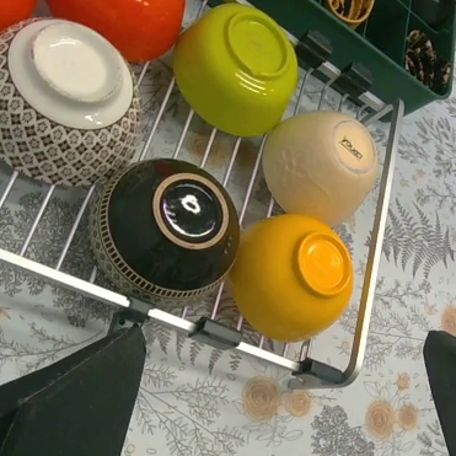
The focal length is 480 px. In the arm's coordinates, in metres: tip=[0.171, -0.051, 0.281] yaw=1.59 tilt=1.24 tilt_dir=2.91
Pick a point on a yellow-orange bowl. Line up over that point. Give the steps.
Yellow-orange bowl: at (289, 275)
Spot straight below the gripper: (85, 386)
Offset right in the image ≈ 0.117 m
Offset up in the image ≈ 0.082 m
Image right, in the arm's axes = (cos(yaw), sin(yaw)) = (cos(1.59), sin(1.59)) = (-0.019, 1.000)
Image up, in the arm's axes = (-sin(yaw), cos(yaw)) = (-1.000, -0.019)
Move = offset right × image right + offset up × image up = 0.117 × (-0.019, 1.000) + 0.082 × (-1.000, -0.019) = (-0.084, 0.115) m
Goal = tip + move = (0.171, -0.051) + (-0.084, 0.115) = (0.087, 0.064) m
Distance to move = √((-0.084)² + 0.115²) = 0.142 m
Already lined up (within 0.02 m)? 0.142 ≥ 0.02, so no
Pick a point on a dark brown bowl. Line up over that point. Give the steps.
Dark brown bowl: at (165, 229)
Spot straight below the gripper: (85, 386)
Offset right in the image ≈ 0.015 m
Offset up in the image ≈ 0.093 m
Image right, in the arm's axes = (cos(yaw), sin(yaw)) = (cos(1.59), sin(1.59)) = (-0.019, 1.000)
Image up, in the arm's axes = (-sin(yaw), cos(yaw)) = (-1.000, -0.019)
Move = offset right × image right + offset up × image up = 0.015 × (-0.019, 1.000) + 0.093 × (-1.000, -0.019) = (-0.093, 0.013) m
Goal = tip + move = (0.171, -0.051) + (-0.093, 0.013) = (0.078, -0.038) m
Distance to move = √((-0.093)² + 0.013²) = 0.094 m
Already lined up (within 0.02 m)? 0.094 ≥ 0.02, so no
